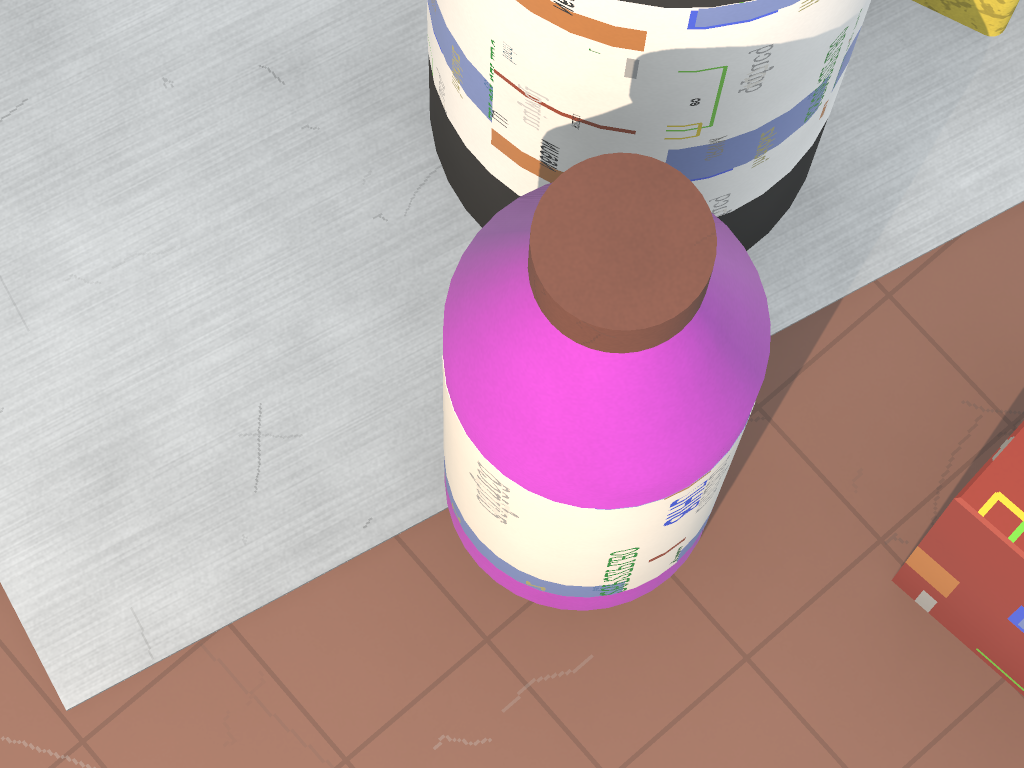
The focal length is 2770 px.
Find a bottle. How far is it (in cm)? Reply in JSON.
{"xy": [597, 381], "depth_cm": 46.2}
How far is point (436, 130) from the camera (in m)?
0.60
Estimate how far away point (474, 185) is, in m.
0.59
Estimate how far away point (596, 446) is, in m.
0.47
